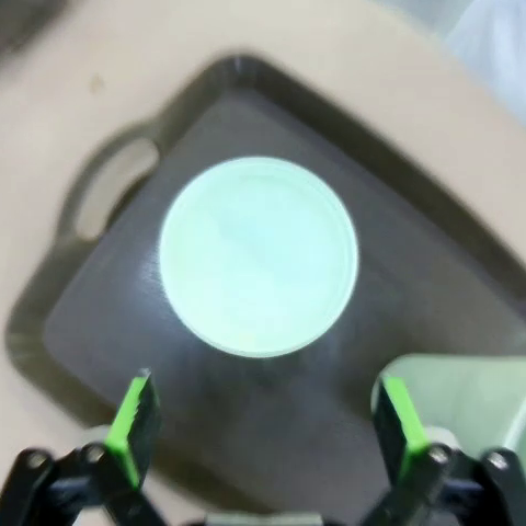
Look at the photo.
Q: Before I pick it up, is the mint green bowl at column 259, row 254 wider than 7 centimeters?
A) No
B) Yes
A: B) Yes
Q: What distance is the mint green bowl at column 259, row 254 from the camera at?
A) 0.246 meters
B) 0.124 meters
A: A) 0.246 meters
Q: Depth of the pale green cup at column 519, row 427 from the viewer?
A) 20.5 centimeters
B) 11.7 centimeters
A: B) 11.7 centimeters
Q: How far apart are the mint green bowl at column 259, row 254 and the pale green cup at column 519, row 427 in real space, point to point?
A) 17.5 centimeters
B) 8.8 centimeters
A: A) 17.5 centimeters
